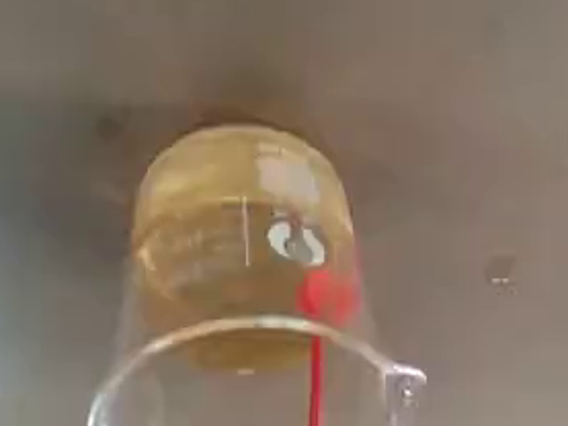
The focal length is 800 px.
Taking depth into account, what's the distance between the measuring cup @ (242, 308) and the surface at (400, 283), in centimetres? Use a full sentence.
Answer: Taking depth into account, the measuring cup @ (242, 308) and the surface at (400, 283) are 12.6 centimeters apart.
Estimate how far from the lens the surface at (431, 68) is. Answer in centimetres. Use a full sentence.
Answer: The camera sees the surface at (431, 68) at a depth of 24.5 centimeters.
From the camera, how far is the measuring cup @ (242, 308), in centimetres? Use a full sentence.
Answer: The picture puts the measuring cup @ (242, 308) at a depth of 18.2 centimeters.
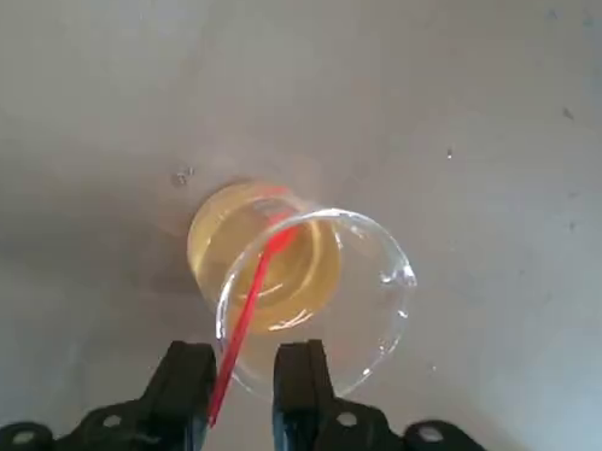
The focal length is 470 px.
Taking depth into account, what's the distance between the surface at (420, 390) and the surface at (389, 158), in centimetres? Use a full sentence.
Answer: Taking depth into account, the surface at (420, 390) and the surface at (389, 158) are 16.6 centimeters apart.
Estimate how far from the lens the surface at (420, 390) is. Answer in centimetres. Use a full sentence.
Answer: The camera sees the surface at (420, 390) at a depth of 33.1 centimeters.
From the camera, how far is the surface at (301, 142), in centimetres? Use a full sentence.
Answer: The picture puts the surface at (301, 142) at a depth of 25.6 centimeters.
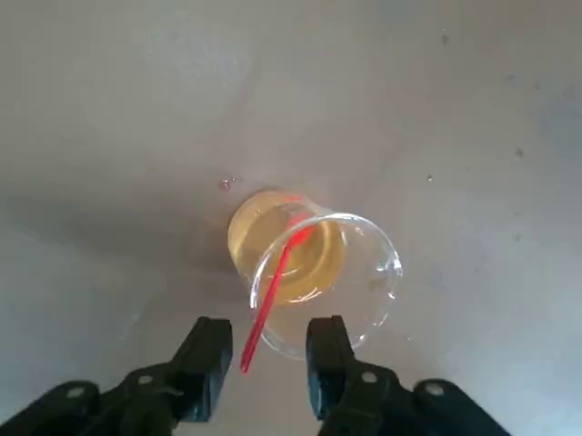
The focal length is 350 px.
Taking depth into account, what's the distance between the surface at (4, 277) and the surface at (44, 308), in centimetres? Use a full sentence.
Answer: Taking depth into account, the surface at (4, 277) and the surface at (44, 308) are 2.9 centimeters apart.
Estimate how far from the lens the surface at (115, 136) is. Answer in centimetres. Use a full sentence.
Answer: The camera sees the surface at (115, 136) at a depth of 21.0 centimeters.
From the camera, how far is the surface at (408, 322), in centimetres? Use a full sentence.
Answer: The picture puts the surface at (408, 322) at a depth of 31.8 centimeters.
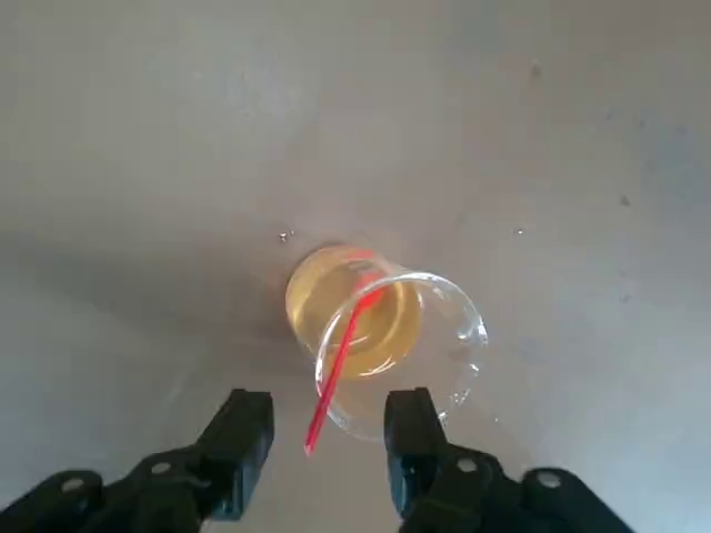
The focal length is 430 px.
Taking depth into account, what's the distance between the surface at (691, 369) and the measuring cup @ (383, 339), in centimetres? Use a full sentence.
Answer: Taking depth into account, the surface at (691, 369) and the measuring cup @ (383, 339) are 32.5 centimeters apart.
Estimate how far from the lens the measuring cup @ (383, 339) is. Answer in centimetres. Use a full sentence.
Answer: The camera sees the measuring cup @ (383, 339) at a depth of 25.9 centimeters.
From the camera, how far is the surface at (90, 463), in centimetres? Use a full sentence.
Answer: The picture puts the surface at (90, 463) at a depth of 24.6 centimeters.
